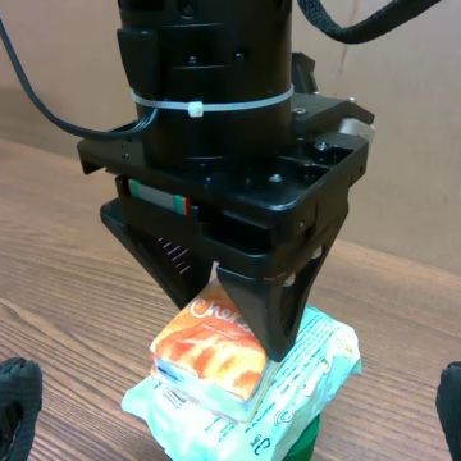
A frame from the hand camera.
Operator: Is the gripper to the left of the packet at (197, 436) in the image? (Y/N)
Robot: N.
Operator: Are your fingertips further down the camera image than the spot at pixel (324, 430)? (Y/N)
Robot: N.
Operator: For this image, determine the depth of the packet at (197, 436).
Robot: 183 mm.
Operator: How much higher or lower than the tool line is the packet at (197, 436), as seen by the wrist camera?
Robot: 88 mm down.
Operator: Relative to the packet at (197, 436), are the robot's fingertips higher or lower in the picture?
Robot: Higher.
